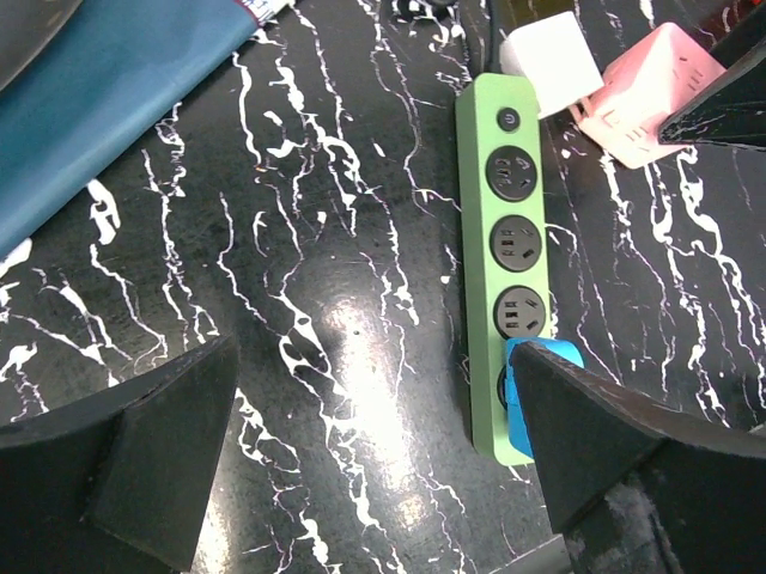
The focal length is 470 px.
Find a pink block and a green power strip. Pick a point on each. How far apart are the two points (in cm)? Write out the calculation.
Pink block: at (652, 80), depth: about 29.6 cm
Green power strip: at (496, 110), depth: about 29.7 cm
Gap in the image plane: about 10.3 cm
Depth gap = 29.7 - 29.6 = 0.1 cm
Total distance = sqrt(gap in the image plane^2 + depth gap^2) = sqrt(10.3^2 + 0.1^2) = 10.3 cm
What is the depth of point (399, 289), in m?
0.303
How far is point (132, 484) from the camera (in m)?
0.085
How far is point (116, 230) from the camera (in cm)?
26.2
